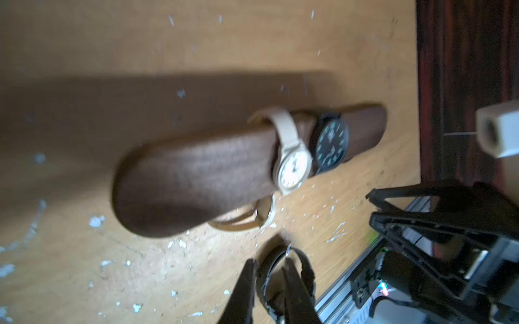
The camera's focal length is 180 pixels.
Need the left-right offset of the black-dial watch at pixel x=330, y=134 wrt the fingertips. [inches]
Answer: Measured left/right from the fingertips, the black-dial watch at pixel x=330, y=134 sits 1.9 inches to the right.
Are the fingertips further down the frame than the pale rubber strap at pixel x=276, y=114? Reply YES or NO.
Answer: YES.
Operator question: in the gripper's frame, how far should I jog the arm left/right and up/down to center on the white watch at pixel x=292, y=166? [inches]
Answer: Aligning the claw with the white watch at pixel x=292, y=166 in the gripper's own frame takes 0.7 inches to the right and 1.2 inches up.
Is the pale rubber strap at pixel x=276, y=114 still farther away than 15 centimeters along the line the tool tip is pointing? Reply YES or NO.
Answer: NO
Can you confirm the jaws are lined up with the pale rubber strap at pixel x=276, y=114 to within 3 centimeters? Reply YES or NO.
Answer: NO
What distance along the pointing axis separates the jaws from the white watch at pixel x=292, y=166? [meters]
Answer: The remaining forward travel before the fingers are even with the white watch at pixel x=292, y=166 is 0.047 meters.
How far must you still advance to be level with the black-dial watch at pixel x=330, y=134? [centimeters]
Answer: The along-axis distance from the fingertips to the black-dial watch at pixel x=330, y=134 works out to 7.0 centimeters.
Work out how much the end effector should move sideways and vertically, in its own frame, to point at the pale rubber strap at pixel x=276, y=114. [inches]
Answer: The alignment correction needed for the pale rubber strap at pixel x=276, y=114 in the tool frame is 0.3 inches to the right and 2.4 inches up.
